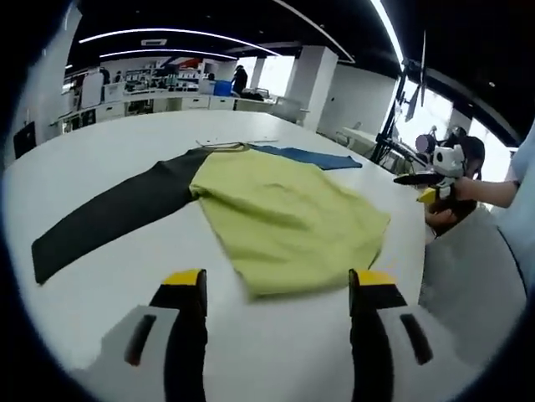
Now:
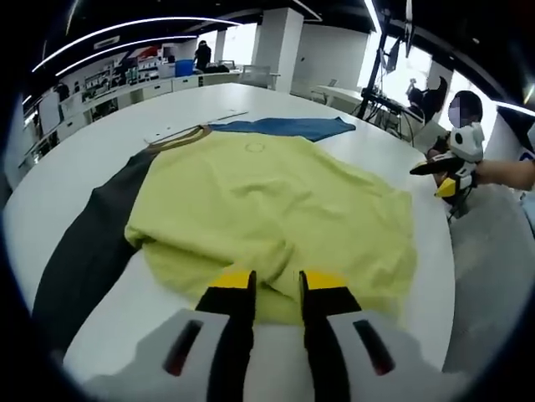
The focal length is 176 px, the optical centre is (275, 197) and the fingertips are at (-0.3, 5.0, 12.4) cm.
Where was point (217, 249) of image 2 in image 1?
[258, 206]
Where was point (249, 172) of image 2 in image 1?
[274, 178]
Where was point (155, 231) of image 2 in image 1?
[215, 190]
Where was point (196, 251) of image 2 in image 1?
[237, 207]
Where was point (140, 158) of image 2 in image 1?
[197, 152]
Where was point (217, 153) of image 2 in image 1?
[254, 162]
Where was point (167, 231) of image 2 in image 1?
[223, 191]
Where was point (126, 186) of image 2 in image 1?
[187, 165]
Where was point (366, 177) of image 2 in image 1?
[356, 196]
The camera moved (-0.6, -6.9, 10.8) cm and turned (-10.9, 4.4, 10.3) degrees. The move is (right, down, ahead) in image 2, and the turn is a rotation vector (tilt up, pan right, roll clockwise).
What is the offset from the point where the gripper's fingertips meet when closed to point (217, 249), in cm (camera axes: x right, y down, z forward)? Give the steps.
Same point in image 1: (258, 206)
Lens distortion: small
Corrected for the turn = (258, 206) rotated by (10.9, -4.4, -10.3) degrees = (243, 177)
Shift in y = 177 - 249 = -72 px
Pixels from centre = 177 - 197 = -20 px
Depth = (focal length * move down - pixels from centre * move ahead) / shift = (176 * (-6.9) - (-20) * 10.8) / (-72) = (-1214.4 - (-216)) / (-72) = -998.4 / (-72) = 13.9 cm
Right of the camera ≈ -4.8 cm
Down from the camera ≈ 4.3 cm
From the fingertips = (right, down, depth) - fingertips = (-4.8, 4.3, 13.9) - (-0.3, 5.0, 12.4) = (-4.5, -0.7, 1.5) cm
Between the fingers? maybe
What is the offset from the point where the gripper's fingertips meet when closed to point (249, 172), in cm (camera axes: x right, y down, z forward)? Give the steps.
Same point in image 1: (274, 178)
Lens distortion: small
Corrected for the turn = (274, 178) rotated by (10.9, -4.4, -10.3) degrees = (254, 145)
Shift in y = 145 - 172 = -27 px
Pixels from centre = 145 - 197 = -52 px
Depth = (focal length * move down - pixels from centre * move ahead) / shift = (176 * (-6.9) - (-52) * 10.8) / (-27) = (-1214.4 - (-561.6)) / (-27) = -652.8 / (-27) = 24.2 cm
Right of the camera = (x - centre x) * depth / focal length = (249 - 275) * 24.2 / 176 = -3.6 cm
Down from the camera = (y - centre y) * depth / focal length = (172 - 197) * 24.2 / 176 = -3.4 cm
From the fingertips = (right, down, depth) - fingertips = (-3.6, -3.4, 24.2) - (-0.3, 5.0, 12.4) = (-3.3, -8.4, 11.8) cm
Between the fingers? no
